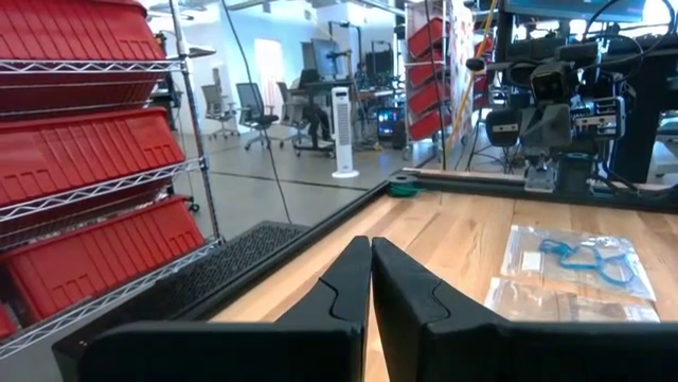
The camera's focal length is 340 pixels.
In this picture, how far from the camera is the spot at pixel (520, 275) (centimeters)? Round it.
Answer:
40 cm
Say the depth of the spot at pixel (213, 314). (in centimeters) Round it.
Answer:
39 cm
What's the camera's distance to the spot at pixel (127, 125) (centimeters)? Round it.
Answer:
116 cm
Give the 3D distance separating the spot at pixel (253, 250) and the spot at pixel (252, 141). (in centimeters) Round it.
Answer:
372 cm
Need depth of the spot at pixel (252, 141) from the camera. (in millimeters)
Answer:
4337 mm
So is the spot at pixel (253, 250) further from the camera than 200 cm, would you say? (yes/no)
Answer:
no
